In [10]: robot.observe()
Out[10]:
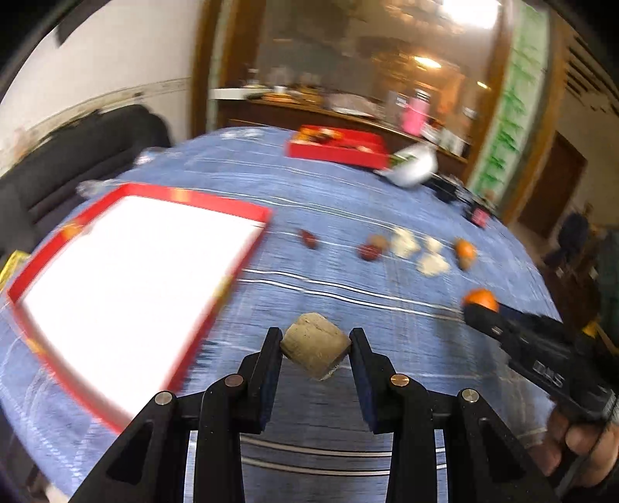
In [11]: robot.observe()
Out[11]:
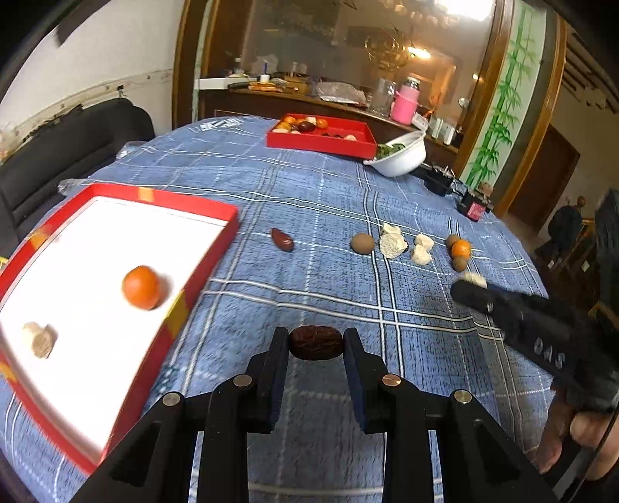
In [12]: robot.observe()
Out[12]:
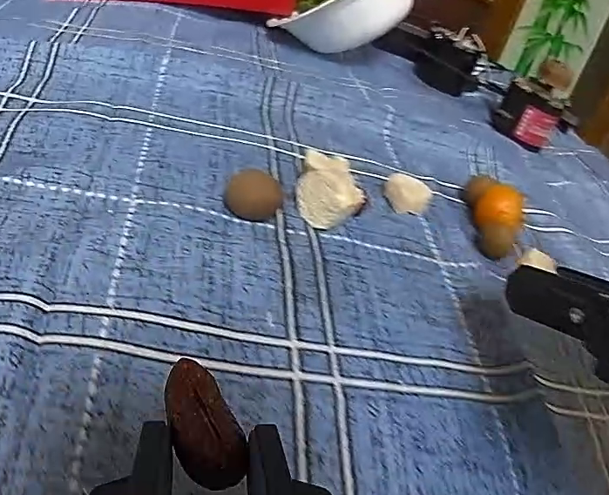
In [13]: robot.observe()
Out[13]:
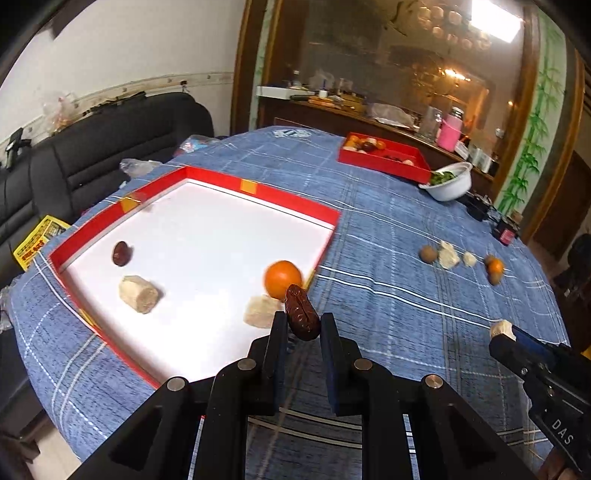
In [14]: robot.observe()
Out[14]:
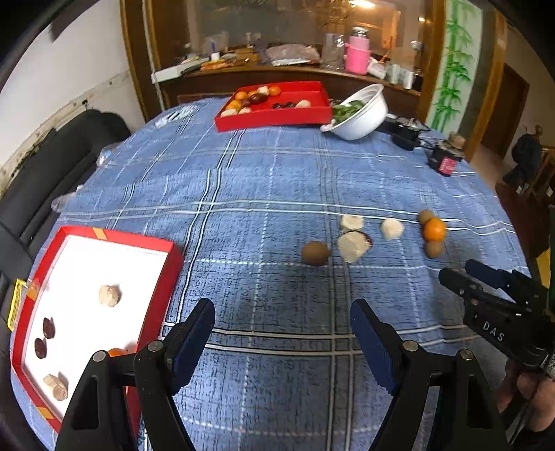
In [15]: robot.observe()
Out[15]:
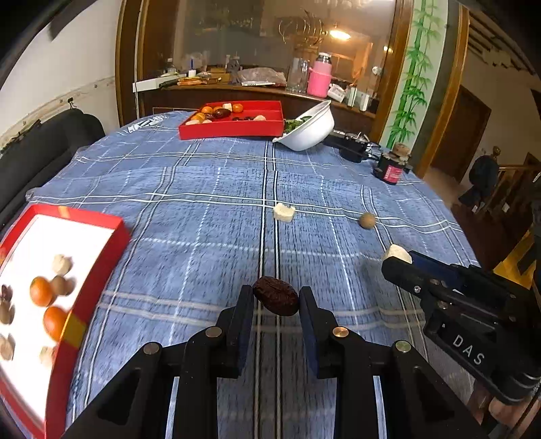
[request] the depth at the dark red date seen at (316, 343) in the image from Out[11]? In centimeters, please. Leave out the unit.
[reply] 11.2
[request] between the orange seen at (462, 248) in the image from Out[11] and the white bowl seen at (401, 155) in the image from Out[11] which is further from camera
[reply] white bowl
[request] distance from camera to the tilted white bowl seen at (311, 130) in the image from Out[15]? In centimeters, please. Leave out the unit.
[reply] 33.2
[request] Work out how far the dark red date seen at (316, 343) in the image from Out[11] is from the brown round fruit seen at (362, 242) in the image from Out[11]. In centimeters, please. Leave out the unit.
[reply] 15.9
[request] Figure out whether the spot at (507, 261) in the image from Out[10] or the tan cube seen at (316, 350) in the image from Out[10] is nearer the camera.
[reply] tan cube seen at (316, 350) in the image from Out[10]
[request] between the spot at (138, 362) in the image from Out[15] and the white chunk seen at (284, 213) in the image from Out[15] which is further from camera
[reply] white chunk seen at (284, 213) in the image from Out[15]
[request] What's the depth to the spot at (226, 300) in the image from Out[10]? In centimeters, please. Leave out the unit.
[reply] 19.7
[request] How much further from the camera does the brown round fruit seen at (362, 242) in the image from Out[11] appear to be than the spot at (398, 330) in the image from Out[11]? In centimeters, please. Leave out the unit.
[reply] 5.2
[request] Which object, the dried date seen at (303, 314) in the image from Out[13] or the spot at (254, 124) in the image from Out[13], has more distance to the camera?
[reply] spot at (254, 124) in the image from Out[13]
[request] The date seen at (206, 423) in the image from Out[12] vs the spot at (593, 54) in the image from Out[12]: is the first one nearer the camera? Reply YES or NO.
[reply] YES
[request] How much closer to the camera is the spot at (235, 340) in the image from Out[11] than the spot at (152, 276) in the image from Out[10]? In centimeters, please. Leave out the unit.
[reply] 3.5
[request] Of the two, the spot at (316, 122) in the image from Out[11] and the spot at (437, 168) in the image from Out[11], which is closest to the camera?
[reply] spot at (437, 168) in the image from Out[11]
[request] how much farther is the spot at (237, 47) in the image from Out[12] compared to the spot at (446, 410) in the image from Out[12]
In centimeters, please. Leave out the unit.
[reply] 22.4
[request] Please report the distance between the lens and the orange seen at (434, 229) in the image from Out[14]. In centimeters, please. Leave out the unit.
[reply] 20.0
